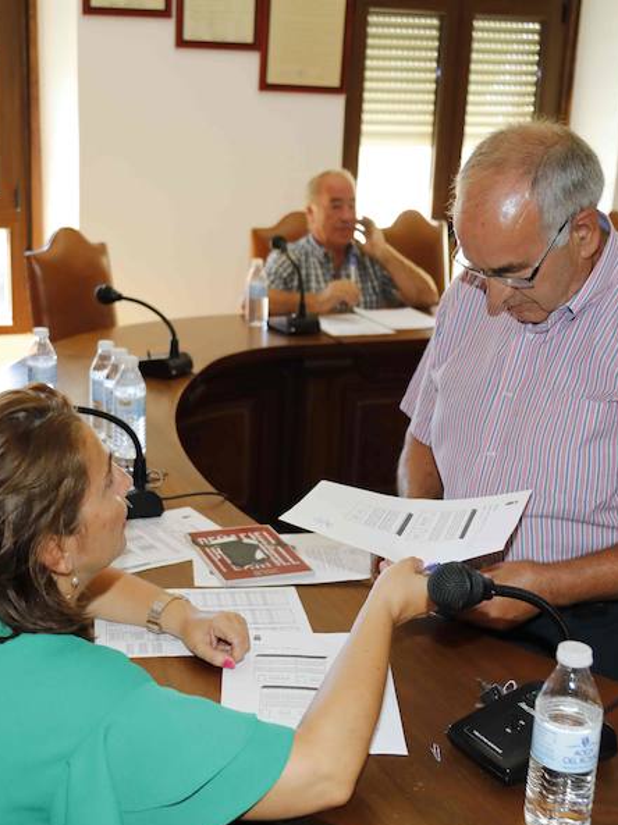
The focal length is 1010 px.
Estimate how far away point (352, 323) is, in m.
3.71
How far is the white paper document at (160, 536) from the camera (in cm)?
182.7
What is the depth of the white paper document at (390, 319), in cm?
389.3
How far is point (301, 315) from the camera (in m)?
3.60
